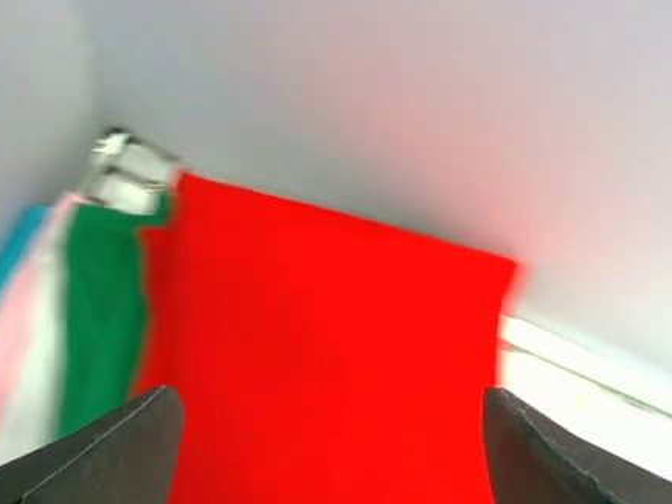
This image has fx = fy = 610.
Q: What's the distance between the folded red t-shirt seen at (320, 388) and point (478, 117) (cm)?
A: 17.3cm
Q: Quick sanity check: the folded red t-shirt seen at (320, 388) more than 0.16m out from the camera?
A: yes
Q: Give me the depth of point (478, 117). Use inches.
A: 11.9in
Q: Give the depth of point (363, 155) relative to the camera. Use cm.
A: 36.8cm
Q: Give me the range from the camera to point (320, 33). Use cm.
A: 29.6cm
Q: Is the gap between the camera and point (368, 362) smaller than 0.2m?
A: no
